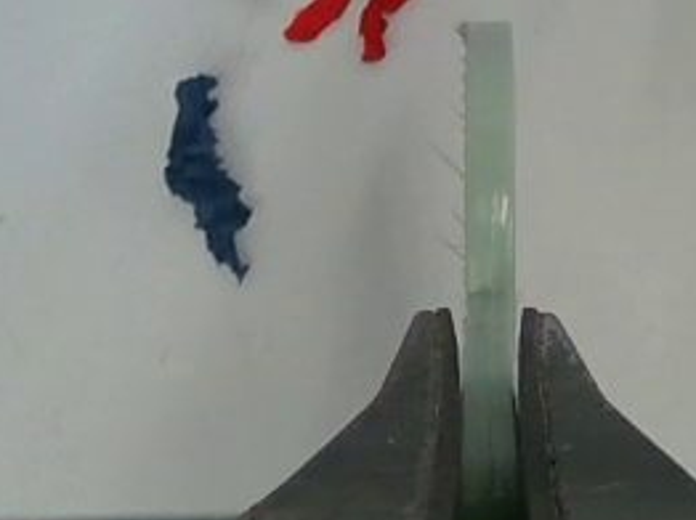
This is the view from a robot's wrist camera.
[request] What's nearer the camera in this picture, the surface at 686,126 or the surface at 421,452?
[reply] The surface at 421,452.
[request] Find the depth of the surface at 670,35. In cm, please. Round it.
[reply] 53cm.
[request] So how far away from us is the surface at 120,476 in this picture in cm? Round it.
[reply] 49cm.
